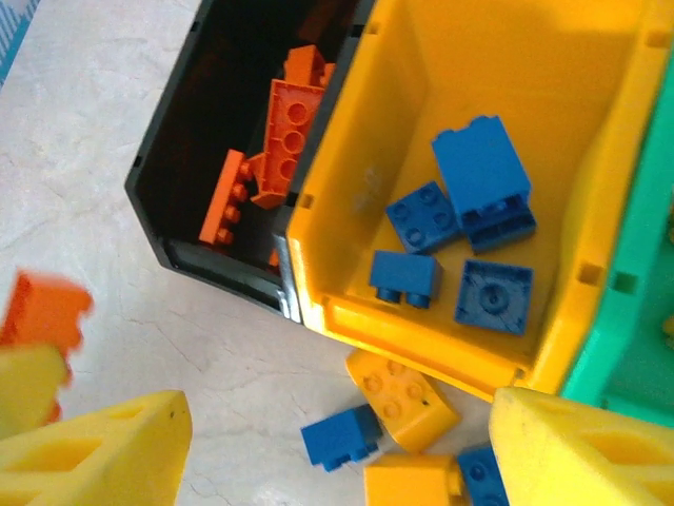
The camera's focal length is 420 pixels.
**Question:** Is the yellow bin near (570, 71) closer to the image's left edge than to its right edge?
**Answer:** no

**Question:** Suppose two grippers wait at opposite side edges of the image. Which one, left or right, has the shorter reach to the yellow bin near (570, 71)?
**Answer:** right

